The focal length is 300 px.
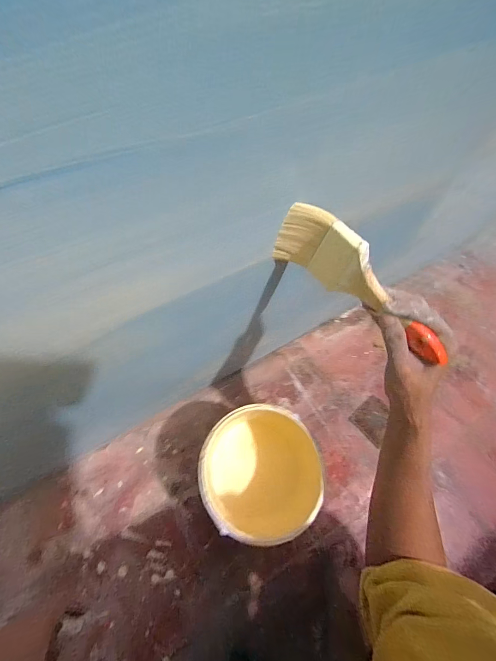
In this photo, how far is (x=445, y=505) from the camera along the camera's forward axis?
589mm

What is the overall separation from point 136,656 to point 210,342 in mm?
519

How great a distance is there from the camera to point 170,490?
58.6 cm

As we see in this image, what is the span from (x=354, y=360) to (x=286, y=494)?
0.33m

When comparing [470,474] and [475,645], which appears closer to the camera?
[475,645]

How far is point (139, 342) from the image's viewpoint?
13.77 inches

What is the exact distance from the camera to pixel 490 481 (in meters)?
0.61

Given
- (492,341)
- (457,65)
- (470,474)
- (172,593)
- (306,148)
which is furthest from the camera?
(492,341)

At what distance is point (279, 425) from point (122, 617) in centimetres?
41.6

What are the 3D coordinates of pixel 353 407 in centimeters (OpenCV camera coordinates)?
(23.3, 17.0, 66.1)

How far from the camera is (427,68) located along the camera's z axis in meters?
0.36

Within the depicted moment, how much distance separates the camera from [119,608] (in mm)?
510

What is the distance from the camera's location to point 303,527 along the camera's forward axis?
16.20 inches

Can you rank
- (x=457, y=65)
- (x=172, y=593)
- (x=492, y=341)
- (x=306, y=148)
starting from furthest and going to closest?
(x=492, y=341), (x=172, y=593), (x=306, y=148), (x=457, y=65)

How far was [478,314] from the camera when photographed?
2.537ft

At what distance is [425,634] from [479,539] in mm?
459

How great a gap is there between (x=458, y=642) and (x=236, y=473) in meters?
0.49

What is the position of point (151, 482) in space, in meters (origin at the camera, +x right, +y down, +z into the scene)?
(-0.190, 0.299, 0.586)

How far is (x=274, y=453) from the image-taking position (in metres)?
0.57

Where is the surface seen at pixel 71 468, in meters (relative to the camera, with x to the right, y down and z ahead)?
(-0.347, 0.272, 0.581)

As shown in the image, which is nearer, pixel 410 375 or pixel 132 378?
pixel 410 375

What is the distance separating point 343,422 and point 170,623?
0.47 m

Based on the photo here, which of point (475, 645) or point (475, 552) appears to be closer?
point (475, 645)
